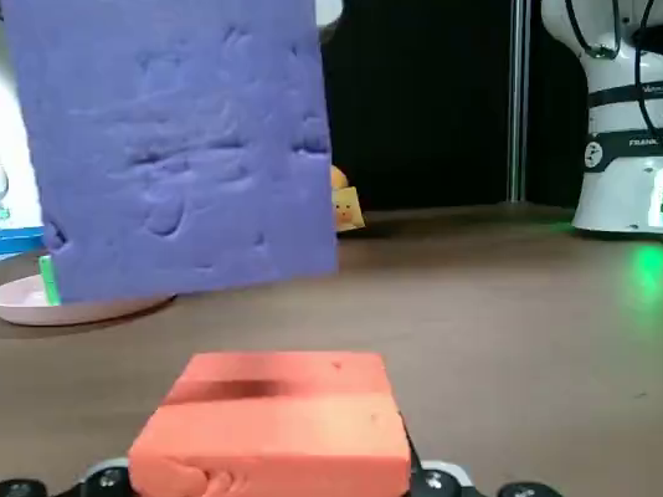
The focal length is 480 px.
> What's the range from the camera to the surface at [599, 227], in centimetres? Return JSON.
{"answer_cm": 70.6}
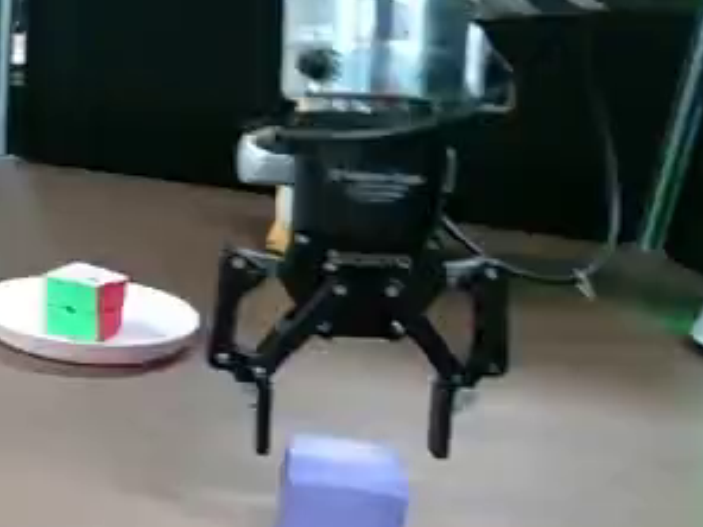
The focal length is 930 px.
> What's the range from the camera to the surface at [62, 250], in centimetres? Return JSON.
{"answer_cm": 102.0}
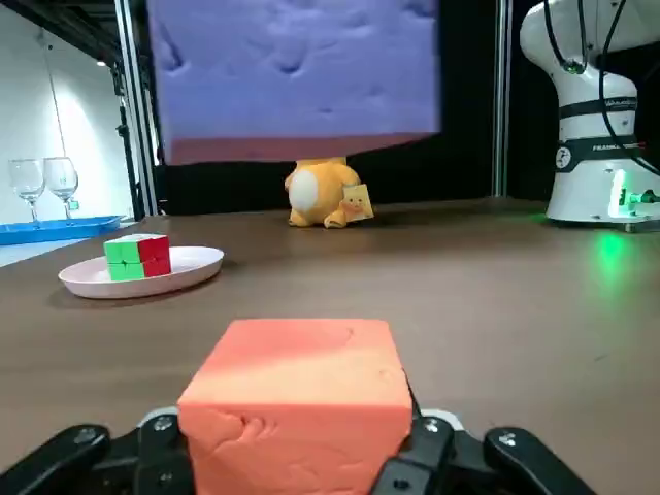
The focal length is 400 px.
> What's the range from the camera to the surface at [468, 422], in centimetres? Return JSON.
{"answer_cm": 18.8}
